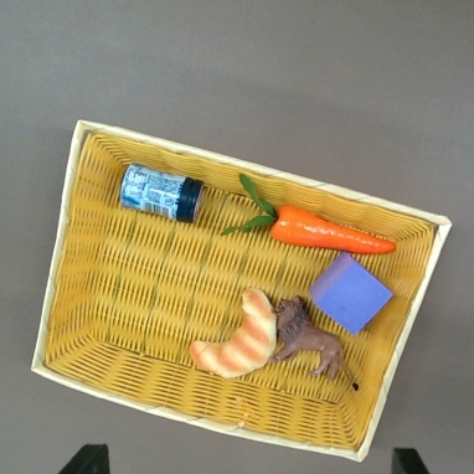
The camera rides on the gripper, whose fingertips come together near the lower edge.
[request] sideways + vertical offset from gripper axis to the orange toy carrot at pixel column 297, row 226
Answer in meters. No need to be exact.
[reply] right 0.02 m and up 0.08 m
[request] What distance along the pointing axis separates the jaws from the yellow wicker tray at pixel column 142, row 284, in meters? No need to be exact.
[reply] 0.40 m
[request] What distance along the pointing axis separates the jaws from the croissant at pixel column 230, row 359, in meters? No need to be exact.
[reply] 0.38 m
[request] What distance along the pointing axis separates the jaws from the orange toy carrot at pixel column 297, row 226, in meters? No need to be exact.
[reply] 0.36 m
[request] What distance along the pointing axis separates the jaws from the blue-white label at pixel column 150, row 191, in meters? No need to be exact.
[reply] 0.34 m
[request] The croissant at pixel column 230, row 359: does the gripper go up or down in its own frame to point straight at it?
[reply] down
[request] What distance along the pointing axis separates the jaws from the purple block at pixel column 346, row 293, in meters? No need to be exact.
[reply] 0.34 m
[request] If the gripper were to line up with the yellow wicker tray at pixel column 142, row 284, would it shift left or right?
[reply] left
